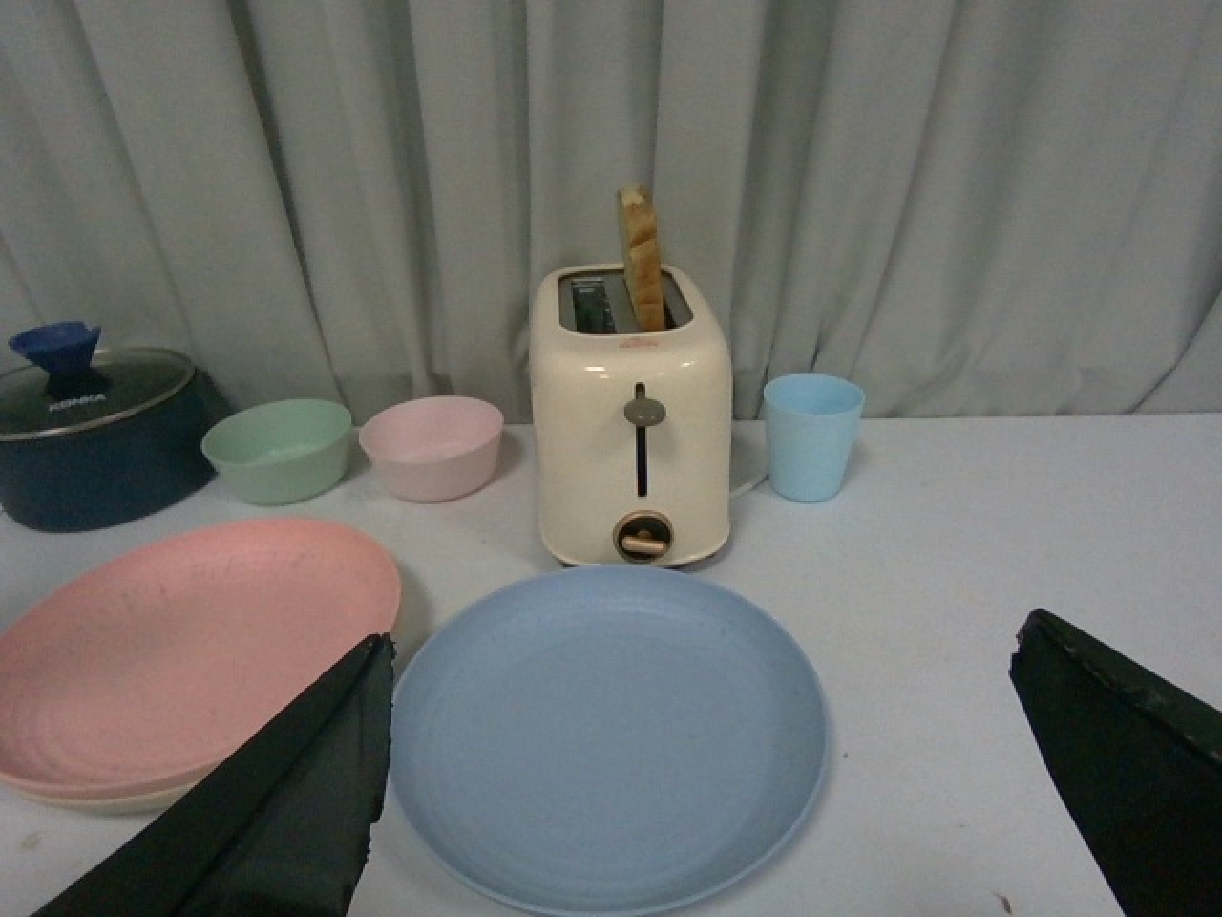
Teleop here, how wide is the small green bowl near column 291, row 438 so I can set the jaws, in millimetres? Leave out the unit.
104
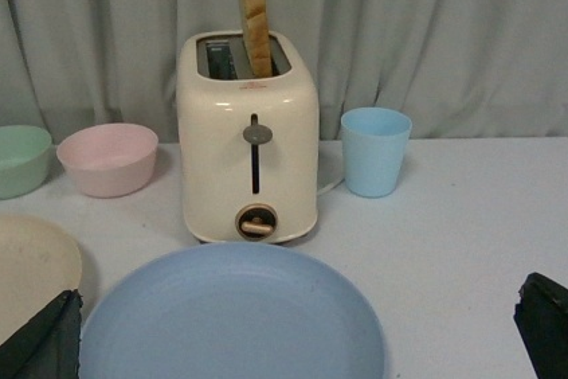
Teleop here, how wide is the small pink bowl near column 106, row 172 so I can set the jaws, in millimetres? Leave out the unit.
111
